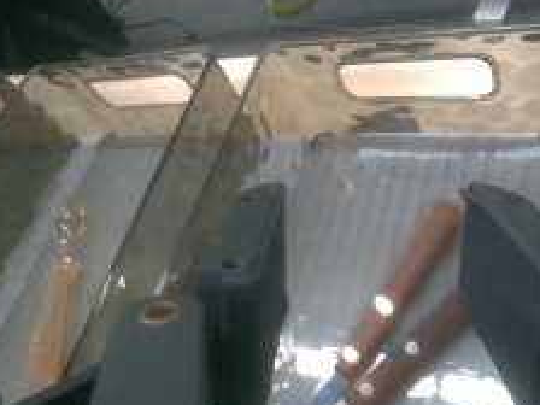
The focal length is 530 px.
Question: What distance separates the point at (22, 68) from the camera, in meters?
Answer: 1.552

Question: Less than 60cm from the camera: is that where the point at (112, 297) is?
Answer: Yes

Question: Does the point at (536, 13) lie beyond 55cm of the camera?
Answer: Yes

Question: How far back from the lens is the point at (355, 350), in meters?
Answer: 0.249

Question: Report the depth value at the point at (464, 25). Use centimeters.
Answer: 123.5

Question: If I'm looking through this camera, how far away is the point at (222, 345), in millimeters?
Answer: 74

